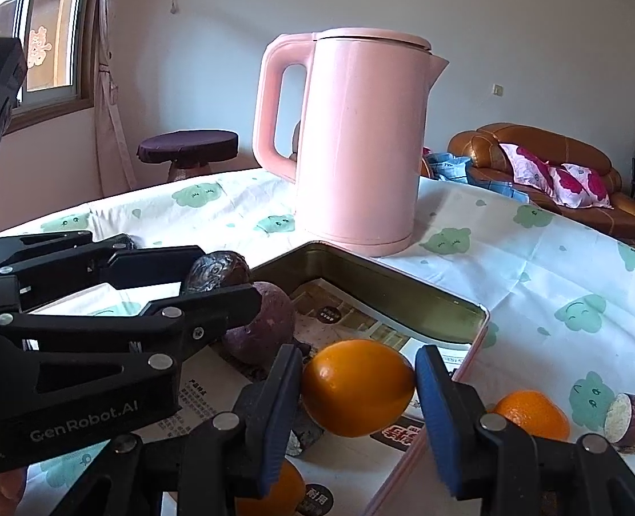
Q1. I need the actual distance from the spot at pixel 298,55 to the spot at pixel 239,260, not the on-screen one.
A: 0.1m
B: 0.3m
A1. B: 0.3m

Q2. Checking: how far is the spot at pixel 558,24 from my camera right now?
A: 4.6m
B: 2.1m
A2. B: 2.1m

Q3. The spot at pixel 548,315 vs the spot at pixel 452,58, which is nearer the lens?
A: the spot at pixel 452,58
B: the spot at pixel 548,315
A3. B: the spot at pixel 548,315

